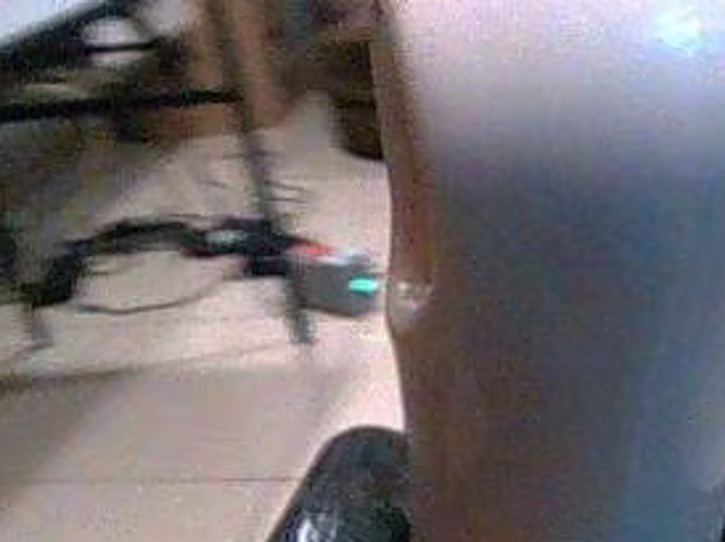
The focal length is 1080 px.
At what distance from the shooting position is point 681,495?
0.190ft

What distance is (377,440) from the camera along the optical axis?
0.07m

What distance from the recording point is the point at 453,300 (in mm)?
59

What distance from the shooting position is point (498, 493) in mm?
59

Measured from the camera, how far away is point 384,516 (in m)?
0.07

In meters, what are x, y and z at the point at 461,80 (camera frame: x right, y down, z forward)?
(0.006, -0.010, 0.060)

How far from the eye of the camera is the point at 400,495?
2.70 inches

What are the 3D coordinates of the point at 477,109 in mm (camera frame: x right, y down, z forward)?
(6, -9, 60)

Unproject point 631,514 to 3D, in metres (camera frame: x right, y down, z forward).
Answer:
(0.015, 0.013, 0.058)

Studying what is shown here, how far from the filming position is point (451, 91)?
0.06m

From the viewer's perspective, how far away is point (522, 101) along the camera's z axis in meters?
0.06

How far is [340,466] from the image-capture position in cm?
7.2
